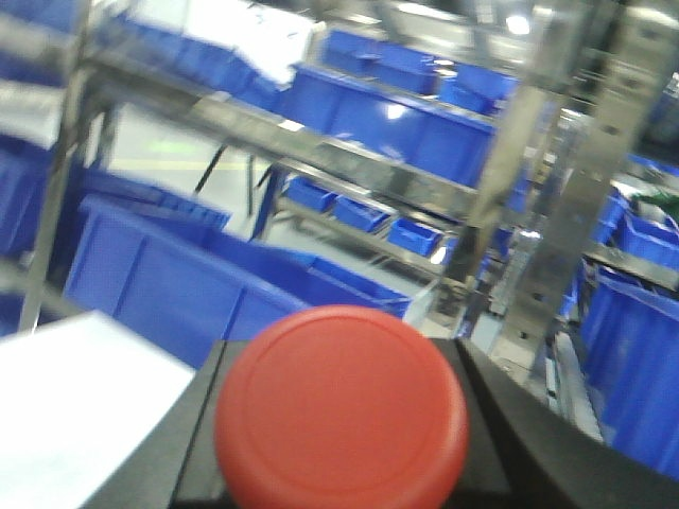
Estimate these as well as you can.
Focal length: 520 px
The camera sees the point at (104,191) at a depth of 1061mm.
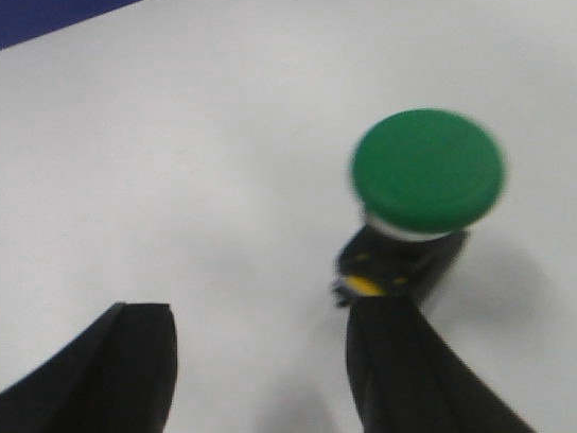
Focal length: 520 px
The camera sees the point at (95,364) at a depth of 83mm.
